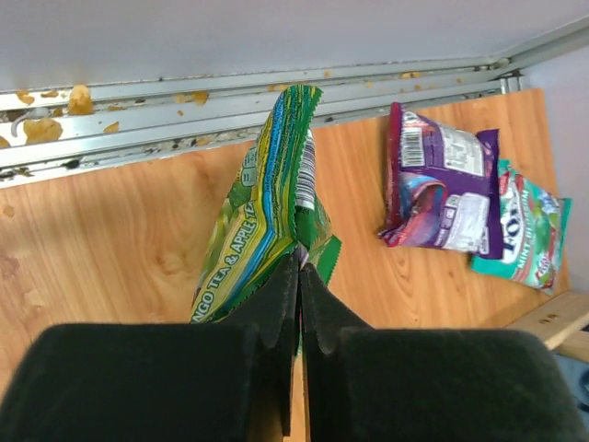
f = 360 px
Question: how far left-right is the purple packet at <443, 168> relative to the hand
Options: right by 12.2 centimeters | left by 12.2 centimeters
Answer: right by 12.2 centimeters

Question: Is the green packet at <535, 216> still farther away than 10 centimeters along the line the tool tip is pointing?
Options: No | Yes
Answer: Yes

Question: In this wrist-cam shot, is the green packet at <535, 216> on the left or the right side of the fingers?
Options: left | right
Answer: right

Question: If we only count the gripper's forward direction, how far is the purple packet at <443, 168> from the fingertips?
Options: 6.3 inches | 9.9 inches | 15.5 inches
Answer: 6.3 inches

